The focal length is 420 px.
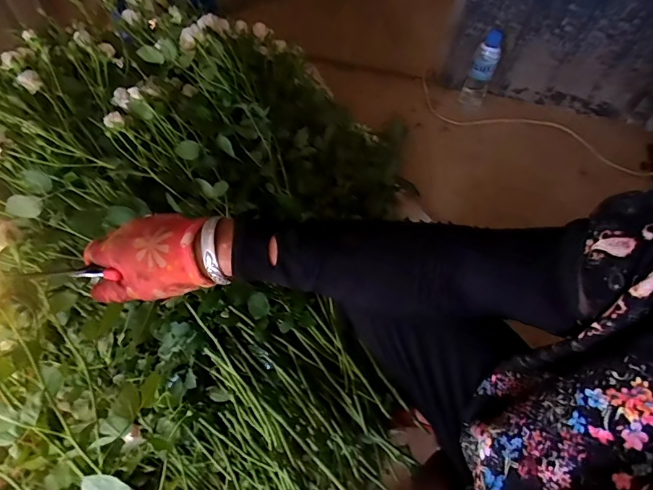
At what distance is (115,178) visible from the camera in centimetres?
54.5

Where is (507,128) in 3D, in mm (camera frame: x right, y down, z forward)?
(507, -324, 1168)

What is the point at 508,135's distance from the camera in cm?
114.7

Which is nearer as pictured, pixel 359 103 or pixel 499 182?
pixel 499 182

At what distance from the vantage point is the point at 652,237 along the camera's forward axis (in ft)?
0.77

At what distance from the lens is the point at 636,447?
213mm

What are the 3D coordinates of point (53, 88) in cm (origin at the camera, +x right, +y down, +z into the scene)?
(-34.6, -19.9, 53.0)

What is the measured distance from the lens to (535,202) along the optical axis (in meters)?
1.11

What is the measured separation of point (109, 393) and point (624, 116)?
1.41m

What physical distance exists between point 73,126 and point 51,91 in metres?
0.05

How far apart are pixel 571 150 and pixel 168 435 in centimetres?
117.0

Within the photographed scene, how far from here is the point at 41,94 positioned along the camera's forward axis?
0.52 meters

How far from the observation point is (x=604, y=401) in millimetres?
232

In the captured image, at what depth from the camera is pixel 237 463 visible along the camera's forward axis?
664 mm

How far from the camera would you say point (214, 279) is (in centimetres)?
36.9

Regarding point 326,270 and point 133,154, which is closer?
point 326,270

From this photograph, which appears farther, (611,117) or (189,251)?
(611,117)

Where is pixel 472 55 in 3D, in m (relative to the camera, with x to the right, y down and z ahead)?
(0.404, -0.522, 1.155)

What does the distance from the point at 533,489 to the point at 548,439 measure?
0.108 feet

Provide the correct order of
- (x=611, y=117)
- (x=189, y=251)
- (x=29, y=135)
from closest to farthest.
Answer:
(x=189, y=251), (x=29, y=135), (x=611, y=117)

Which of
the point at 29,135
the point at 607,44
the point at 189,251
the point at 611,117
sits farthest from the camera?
the point at 611,117

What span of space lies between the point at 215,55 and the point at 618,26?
994mm

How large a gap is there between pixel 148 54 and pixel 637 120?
1261 millimetres
